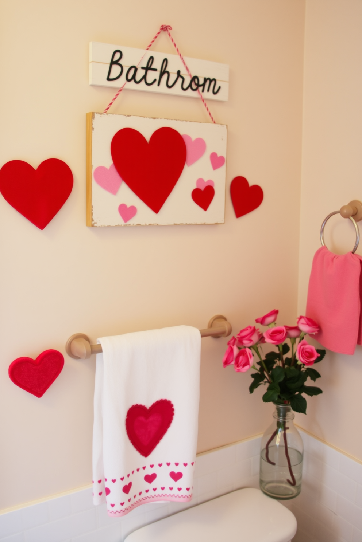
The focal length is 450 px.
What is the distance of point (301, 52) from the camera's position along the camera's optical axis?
130cm

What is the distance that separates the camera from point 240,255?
4.17ft

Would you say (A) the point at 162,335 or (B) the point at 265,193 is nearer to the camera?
(A) the point at 162,335

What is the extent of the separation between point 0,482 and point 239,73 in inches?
46.1

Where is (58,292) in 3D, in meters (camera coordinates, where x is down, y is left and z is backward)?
(0.05, 0.28, -1.01)

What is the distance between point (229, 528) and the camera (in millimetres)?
1172

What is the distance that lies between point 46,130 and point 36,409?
2.04 feet

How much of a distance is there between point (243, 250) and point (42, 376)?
0.63 metres

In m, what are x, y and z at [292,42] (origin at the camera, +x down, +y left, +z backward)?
(-0.66, -0.32, -1.28)

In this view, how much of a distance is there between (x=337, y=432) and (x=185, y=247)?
2.26 feet

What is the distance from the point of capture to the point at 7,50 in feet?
2.94

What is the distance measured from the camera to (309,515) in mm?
1372

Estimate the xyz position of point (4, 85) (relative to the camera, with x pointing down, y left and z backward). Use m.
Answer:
(-0.38, 0.36, -0.90)

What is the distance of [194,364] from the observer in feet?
3.51

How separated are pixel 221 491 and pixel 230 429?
7.4 inches

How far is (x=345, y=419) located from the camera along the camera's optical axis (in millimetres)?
1250

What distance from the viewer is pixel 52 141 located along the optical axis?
963 millimetres

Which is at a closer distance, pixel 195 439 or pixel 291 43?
pixel 195 439

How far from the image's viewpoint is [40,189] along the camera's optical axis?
3.12ft

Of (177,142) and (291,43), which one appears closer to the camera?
(177,142)

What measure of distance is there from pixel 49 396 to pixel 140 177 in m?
0.55
